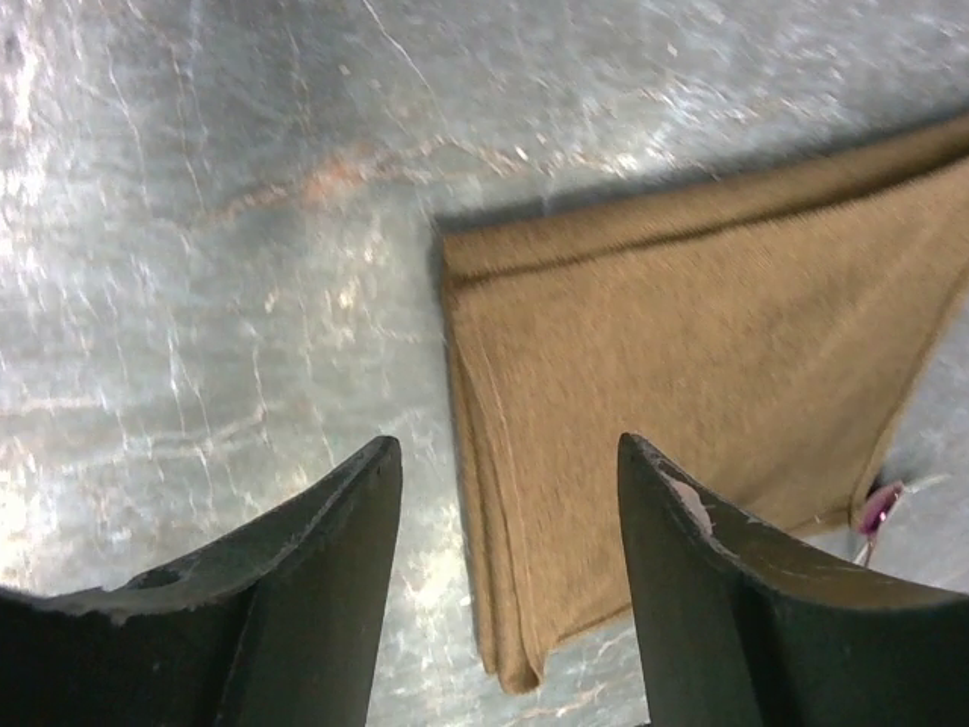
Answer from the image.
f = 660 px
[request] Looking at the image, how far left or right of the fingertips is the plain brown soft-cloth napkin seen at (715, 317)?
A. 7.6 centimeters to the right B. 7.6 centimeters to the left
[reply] A
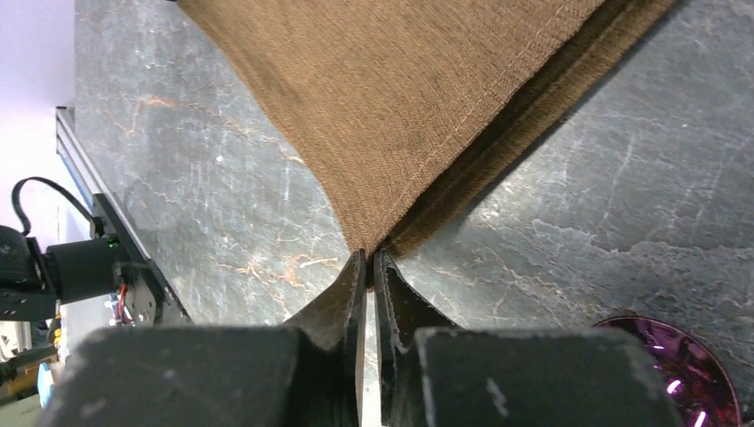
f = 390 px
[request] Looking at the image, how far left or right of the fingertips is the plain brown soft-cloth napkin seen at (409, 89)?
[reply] 1.6 centimeters to the right
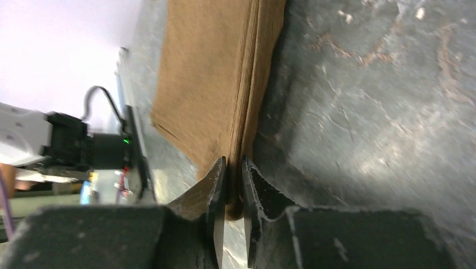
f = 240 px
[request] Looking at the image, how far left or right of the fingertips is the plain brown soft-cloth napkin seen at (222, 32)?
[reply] 1.1 centimeters to the left
